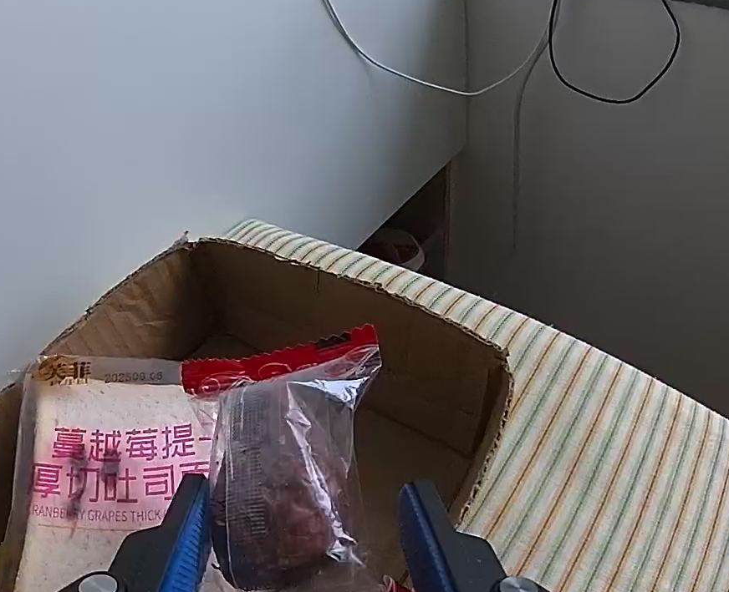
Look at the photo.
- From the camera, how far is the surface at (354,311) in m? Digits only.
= 0.205
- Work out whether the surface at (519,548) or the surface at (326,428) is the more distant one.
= surface at (519,548)
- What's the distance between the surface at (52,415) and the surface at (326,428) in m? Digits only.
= 0.106
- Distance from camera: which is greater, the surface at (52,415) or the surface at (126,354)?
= surface at (126,354)
